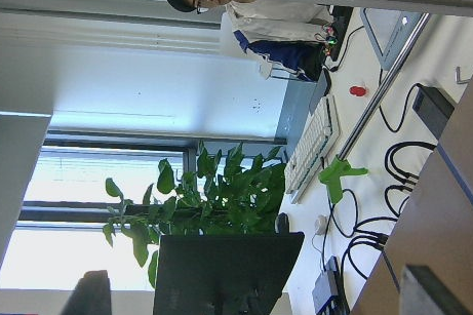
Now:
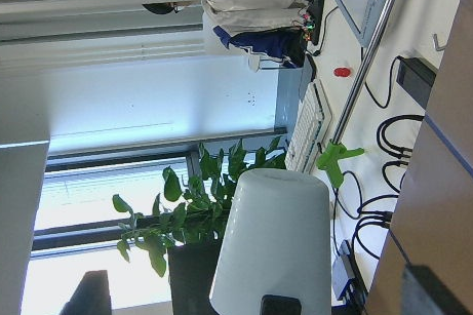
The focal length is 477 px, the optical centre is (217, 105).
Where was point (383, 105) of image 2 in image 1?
[394, 129]
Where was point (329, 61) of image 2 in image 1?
[346, 78]
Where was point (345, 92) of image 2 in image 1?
[357, 111]
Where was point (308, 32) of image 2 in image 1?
[329, 47]
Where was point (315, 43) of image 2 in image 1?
[334, 59]
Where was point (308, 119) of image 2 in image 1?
[315, 132]
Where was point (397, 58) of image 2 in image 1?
[416, 86]
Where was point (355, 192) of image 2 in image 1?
[352, 210]
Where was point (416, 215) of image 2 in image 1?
[412, 241]
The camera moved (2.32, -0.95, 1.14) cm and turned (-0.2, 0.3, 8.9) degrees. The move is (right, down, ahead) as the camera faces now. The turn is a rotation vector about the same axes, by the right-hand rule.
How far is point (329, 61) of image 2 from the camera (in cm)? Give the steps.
In image 1: (346, 78)
Lens distortion: small
Corrected for the turn = (346, 78) rotated by (0.2, -0.3, -8.9) degrees = (338, 57)
Shift in x = 338 − 329 = 9 px, too small to triangulate
Depth ≈ 119.5 cm
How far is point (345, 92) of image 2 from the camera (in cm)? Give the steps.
In image 1: (357, 111)
Lens distortion: small
Corrected for the turn = (357, 111) rotated by (0.2, -0.3, -8.9) degrees = (353, 88)
Shift in x = 353 − 345 = 8 px, too small to triangulate
Depth ≈ 111.6 cm
